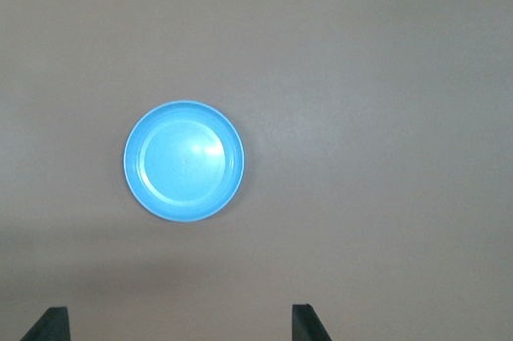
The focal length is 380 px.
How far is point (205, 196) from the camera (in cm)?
63.0
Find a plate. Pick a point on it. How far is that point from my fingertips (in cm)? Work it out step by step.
Where the fingertips would meet: pixel (181, 312), depth: about 16.4 cm
Plate: pixel (182, 153), depth: about 63.2 cm
Forward = object depth - fingertip depth = 63.2 - 16.4 = 46.8 cm
Right of the fingertips: about -2.8 cm
Down from the fingertips: about -9.6 cm
Straight-line distance = sqrt(forward^2 + right^2 + down^2) = sqrt(46.8^2 + (-2.8)^2 + (-9.6)^2) = 47.9 cm
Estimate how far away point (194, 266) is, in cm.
64.3
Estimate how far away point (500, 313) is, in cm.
62.9
